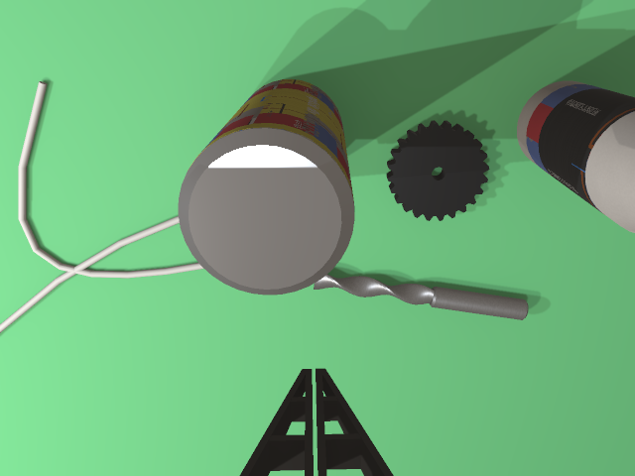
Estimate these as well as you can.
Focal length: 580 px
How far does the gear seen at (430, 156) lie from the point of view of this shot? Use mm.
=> 288
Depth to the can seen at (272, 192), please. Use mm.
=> 166
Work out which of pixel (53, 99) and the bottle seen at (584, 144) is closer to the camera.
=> bottle seen at (584, 144)
